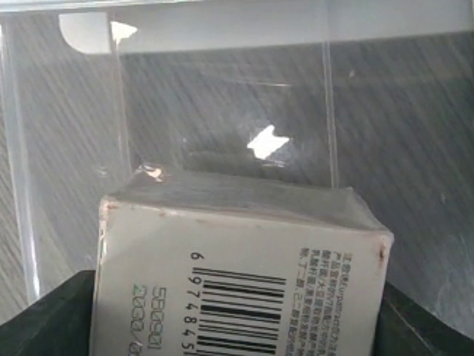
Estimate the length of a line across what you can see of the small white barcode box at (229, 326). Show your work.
Actual size ≈ 5.5 cm
Edges: (93, 311), (370, 342)
Size in the image = sqrt((370 - 93)^2 + (342 - 311)^2) = 279 px
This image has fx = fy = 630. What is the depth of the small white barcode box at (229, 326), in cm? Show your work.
Distance from the camera = focal length * actual size / size in the image = 630 * 5.5 / 279 = 12.4 cm
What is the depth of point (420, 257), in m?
0.184
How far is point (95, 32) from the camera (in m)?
0.189
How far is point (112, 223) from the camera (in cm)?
12.2
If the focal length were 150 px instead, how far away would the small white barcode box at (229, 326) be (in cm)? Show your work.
Distance from the camera = focal length * actual size / size in the image = 150 * 5.5 / 279 = 3.0 cm
